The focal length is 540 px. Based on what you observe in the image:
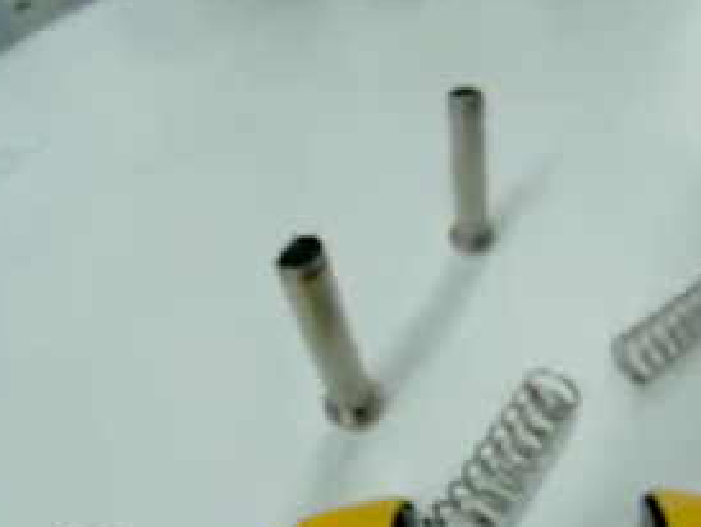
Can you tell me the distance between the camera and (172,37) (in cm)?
50.1

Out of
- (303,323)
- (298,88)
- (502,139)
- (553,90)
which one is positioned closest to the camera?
(303,323)

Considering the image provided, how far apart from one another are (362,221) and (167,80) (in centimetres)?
26.6

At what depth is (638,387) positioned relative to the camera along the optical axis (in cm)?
13.4

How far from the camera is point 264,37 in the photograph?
42.9cm

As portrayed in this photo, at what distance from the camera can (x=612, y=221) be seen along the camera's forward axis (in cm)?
18.7

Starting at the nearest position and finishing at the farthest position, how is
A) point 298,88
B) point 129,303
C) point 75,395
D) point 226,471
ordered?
point 226,471
point 75,395
point 129,303
point 298,88

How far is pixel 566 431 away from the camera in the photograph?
13.1 cm

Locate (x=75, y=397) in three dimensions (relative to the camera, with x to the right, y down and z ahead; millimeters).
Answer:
(-103, 47, 175)

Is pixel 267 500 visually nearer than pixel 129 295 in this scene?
Yes

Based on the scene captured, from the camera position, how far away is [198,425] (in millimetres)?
158

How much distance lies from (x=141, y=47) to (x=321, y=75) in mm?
269

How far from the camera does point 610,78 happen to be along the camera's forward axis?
279 millimetres

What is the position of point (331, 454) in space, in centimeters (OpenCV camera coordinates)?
(-0.7, 5.1, 14.2)

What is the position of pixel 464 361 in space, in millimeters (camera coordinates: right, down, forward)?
(33, 29, 155)

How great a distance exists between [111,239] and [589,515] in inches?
8.90

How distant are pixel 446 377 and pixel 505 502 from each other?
0.04 meters

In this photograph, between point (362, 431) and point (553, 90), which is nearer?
point (362, 431)

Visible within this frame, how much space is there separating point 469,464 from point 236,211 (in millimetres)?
153

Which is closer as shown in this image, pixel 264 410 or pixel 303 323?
pixel 303 323

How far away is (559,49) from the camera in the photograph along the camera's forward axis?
320 millimetres

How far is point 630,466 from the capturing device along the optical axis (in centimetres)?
11.8

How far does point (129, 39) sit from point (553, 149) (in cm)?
50.4
